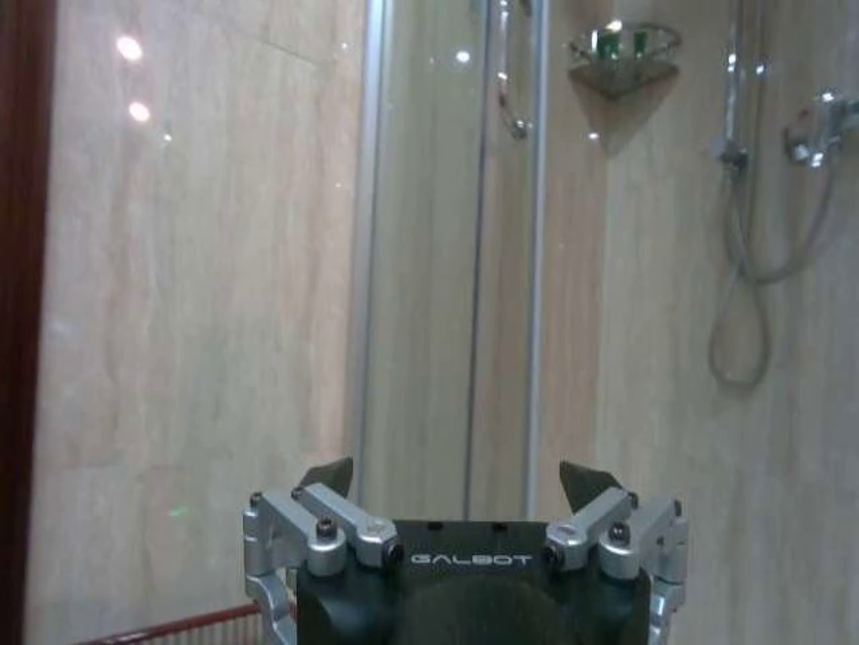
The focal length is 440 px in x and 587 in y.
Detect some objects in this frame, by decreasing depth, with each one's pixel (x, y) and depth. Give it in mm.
small green bottle: [608, 43], 1309 mm
glass corner shelf: [615, 61], 1294 mm
small green bottle: [640, 39], 1290 mm
chrome shower hose: [748, 272], 1058 mm
glass shower door: [444, 380], 685 mm
chrome door handle: [517, 126], 604 mm

